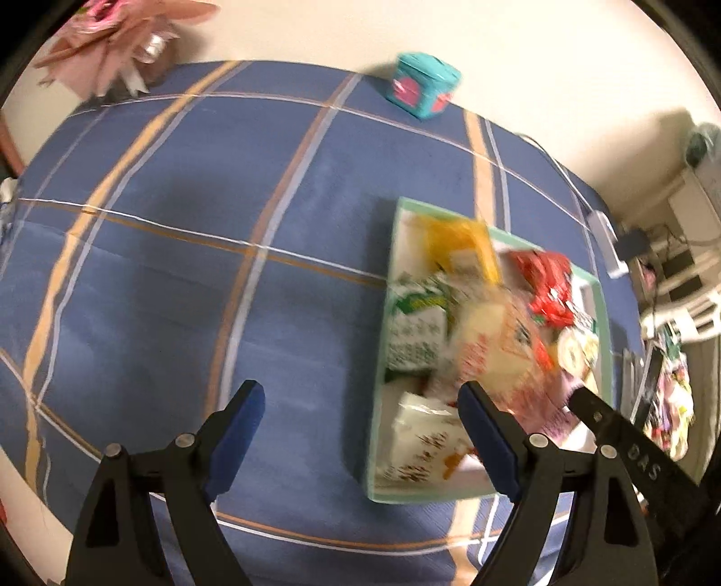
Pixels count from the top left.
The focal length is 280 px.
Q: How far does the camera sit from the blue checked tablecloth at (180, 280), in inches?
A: 7.3 inches
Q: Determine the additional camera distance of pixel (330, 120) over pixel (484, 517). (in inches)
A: 3.9 inches
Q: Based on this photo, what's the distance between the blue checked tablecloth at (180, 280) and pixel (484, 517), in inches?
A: 12.7 inches
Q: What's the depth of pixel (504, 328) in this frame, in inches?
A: 5.4 inches
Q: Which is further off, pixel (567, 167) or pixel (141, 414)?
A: pixel (567, 167)
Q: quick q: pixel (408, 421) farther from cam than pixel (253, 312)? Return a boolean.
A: false
